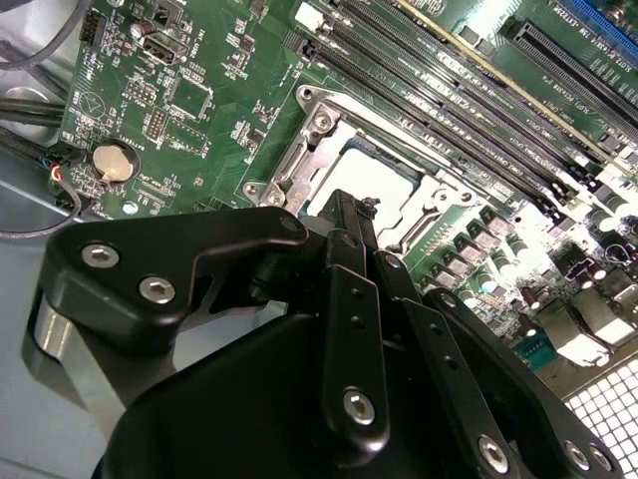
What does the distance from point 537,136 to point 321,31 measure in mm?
108

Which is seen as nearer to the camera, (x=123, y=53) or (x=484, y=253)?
(x=123, y=53)

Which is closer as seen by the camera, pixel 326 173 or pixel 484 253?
pixel 326 173

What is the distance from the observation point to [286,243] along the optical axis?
104 mm

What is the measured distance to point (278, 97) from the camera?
179 millimetres

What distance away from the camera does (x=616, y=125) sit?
0.171 meters

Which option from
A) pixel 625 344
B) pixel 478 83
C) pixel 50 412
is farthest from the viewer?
pixel 625 344

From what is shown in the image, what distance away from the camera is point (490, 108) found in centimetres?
17.3

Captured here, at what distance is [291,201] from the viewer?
7.83 inches

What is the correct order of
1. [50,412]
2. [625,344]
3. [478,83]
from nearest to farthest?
[50,412], [478,83], [625,344]

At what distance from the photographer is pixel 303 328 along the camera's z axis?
84mm

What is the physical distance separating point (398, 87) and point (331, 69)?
0.030 metres

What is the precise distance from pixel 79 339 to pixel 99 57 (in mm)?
155

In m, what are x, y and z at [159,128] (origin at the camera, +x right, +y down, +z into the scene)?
(-0.076, -0.053, 0.191)

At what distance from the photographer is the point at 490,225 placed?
20.0 cm

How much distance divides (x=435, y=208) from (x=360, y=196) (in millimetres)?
40

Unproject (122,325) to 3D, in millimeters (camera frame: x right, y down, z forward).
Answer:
(-33, 15, 67)

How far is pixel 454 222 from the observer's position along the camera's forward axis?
0.208m

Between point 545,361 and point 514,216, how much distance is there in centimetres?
10.4

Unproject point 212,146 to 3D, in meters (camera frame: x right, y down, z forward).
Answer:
(-0.052, -0.045, 0.194)

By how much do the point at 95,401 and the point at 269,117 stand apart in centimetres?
14.5

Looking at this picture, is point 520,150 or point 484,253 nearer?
point 520,150

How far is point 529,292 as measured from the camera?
22.4cm
